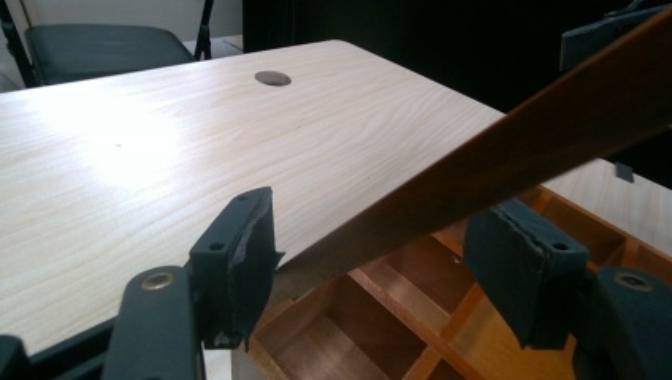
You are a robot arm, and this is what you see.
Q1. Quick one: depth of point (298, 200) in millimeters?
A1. 291 millimetres.

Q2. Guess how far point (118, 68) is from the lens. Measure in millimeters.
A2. 846 millimetres.

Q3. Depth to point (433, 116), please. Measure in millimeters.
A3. 476 millimetres.

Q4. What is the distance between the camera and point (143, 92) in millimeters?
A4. 375 millimetres.

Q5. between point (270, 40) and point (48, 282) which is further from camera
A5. Point (270, 40).

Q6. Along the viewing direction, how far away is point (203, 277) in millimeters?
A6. 67 millimetres.

